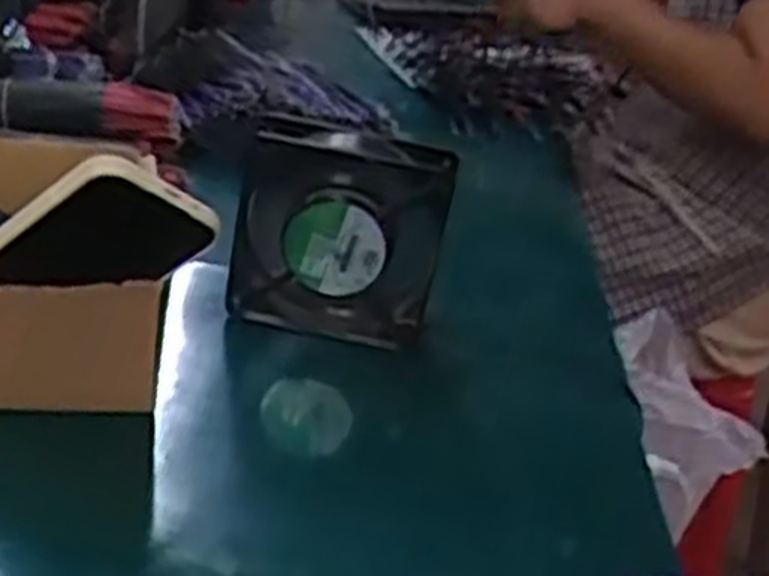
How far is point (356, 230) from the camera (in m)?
0.665
